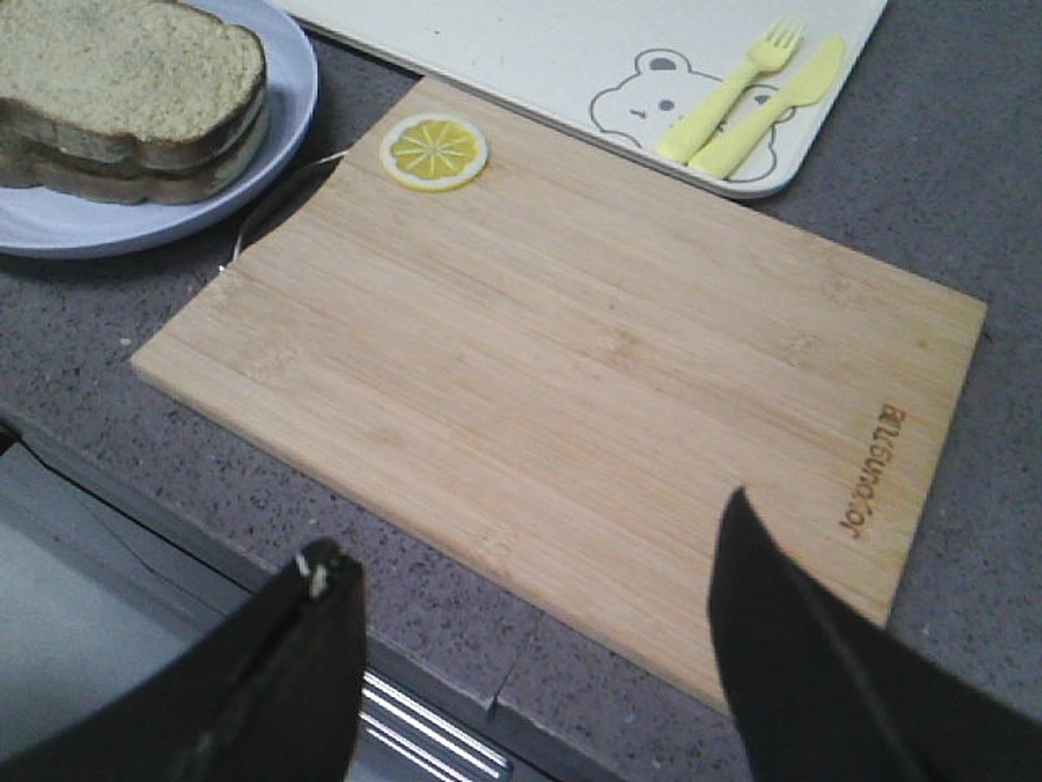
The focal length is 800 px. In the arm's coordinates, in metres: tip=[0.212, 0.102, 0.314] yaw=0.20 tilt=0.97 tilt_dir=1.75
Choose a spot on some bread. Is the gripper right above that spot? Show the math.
Bread: at (142, 90)
Going straight down, the gripper lands: below the image
Error right in the image ≈ -0.186 m
Error up in the image ≈ 0.303 m
Image right, in the arm's axes = (cos(yaw), sin(yaw)) = (cos(0.20), sin(0.20)) = (0.980, 0.199)
Image up, in the arm's axes = (-sin(yaw), cos(yaw)) = (-0.199, 0.980)
Move = error right * image right + error up * image up = -0.186 * (0.980, 0.199) + 0.303 * (-0.199, 0.980) = (-0.243, 0.260) m
Target = tip + move = (0.212, 0.102) + (-0.243, 0.260) = (-0.031, 0.362) m
Distance to move = sqrt((-0.243)^2 + 0.260^2) = 0.356 m
Lined up (within 0.02 m)? 0.356 >= 0.02, so no
